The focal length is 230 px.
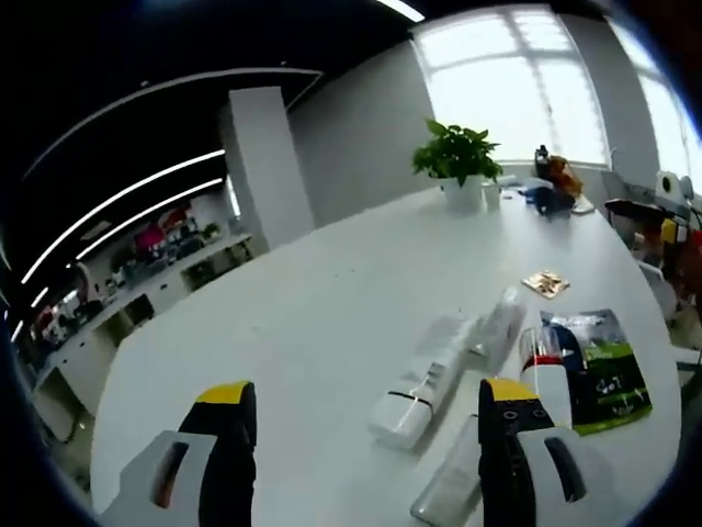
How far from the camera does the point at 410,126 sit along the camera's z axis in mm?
2185

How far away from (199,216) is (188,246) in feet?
2.812

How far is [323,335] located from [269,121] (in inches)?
119.84

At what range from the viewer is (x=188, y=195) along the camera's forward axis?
3.542 meters

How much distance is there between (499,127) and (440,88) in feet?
2.461

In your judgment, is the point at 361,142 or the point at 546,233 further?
the point at 361,142

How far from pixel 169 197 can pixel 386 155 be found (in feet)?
13.734

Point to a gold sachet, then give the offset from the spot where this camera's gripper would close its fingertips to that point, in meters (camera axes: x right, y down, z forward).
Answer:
(545,284), offset (0.281, -0.039, 0.146)

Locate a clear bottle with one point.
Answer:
(500, 321)

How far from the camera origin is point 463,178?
71.8 cm

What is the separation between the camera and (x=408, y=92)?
1.954 m

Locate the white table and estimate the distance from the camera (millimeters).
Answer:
(329, 296), 421 millimeters

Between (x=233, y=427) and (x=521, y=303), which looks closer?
(x=233, y=427)

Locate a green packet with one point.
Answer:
(601, 368)

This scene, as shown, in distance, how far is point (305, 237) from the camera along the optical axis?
1.010 metres

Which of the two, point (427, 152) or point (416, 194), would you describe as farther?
point (416, 194)

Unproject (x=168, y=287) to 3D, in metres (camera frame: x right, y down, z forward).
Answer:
(-1.749, 0.086, 1.568)

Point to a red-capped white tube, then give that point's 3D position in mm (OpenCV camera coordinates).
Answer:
[545,368], at (141, 69, 126)

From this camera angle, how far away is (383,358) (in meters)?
0.249

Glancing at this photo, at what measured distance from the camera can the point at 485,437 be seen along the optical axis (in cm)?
6.6

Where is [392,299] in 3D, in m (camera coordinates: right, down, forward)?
(0.048, 0.034, 0.361)

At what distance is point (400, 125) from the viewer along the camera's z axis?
2.250m

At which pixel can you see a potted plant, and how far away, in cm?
(459,163), 73.4 cm
